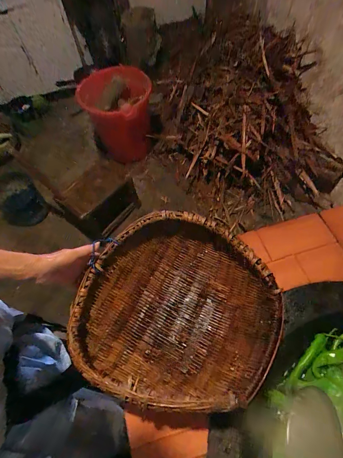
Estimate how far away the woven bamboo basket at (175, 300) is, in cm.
50.1
